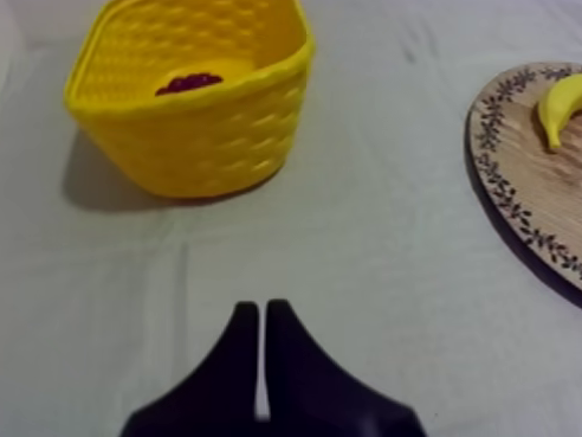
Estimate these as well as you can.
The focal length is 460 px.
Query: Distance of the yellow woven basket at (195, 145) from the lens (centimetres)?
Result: 31.3
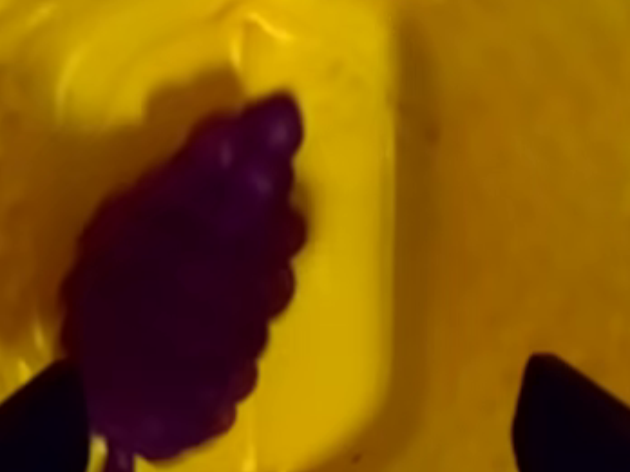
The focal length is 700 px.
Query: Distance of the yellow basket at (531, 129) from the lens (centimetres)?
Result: 18.4
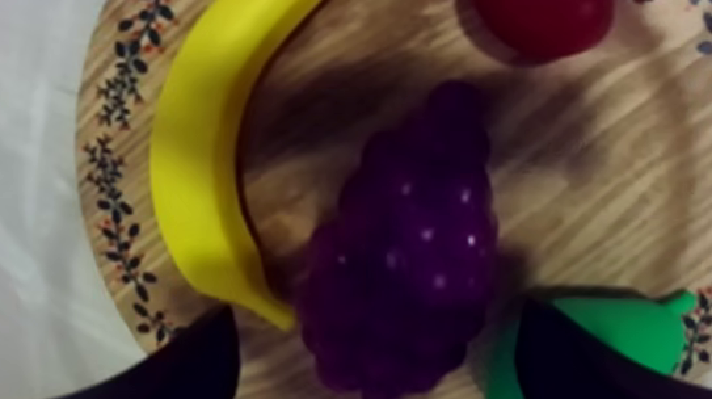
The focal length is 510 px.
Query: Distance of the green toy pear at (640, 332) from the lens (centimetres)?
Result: 16.5
